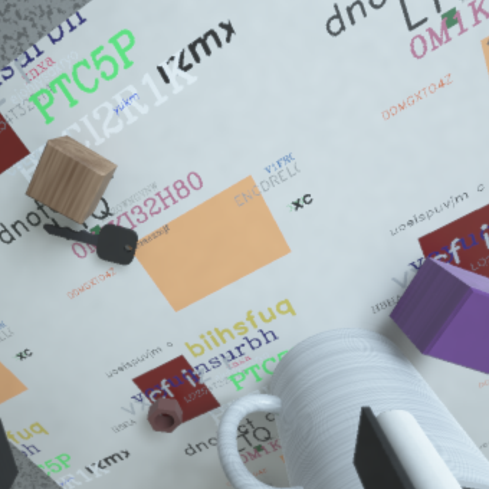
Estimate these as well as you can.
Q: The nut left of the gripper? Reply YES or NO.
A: YES
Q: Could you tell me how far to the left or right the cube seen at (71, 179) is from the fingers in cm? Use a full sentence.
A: Taken left-right from the claw, the cube seen at (71, 179) is located 5.1 cm left.
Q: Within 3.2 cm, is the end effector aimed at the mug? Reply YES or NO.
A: NO
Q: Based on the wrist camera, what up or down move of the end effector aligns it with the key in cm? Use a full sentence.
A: The up/down move of the end effector in its own frame that lines it up with the key is 2.0 cm up.
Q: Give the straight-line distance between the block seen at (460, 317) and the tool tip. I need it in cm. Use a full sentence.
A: Measured at the fingertips, my distance to the block seen at (460, 317) is 14.6 cm.
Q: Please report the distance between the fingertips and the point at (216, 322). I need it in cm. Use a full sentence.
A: The point at (216, 322) sits 12.0 cm from the gripper's fingertips.
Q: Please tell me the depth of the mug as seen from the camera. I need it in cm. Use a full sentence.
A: The depth of the mug is 15.3 cm.
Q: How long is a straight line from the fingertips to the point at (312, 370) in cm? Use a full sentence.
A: The gap between the jaw tips and the point at (312, 370) is about 11.9 cm.
